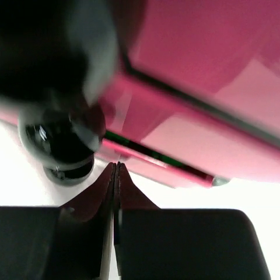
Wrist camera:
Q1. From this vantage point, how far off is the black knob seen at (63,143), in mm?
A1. 77mm.

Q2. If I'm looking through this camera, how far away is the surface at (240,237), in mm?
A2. 32mm.

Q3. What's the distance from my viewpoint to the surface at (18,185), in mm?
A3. 156mm.

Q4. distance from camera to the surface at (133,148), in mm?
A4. 125mm.

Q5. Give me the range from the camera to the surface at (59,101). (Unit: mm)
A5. 70mm.

